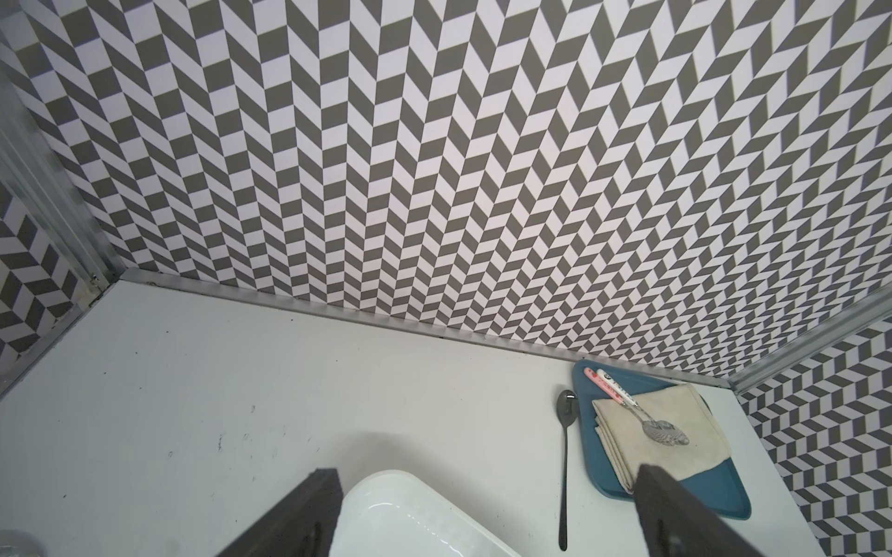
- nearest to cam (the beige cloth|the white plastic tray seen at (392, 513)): the white plastic tray
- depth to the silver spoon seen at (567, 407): 50.8cm
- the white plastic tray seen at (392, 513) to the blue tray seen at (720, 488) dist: 55.0cm
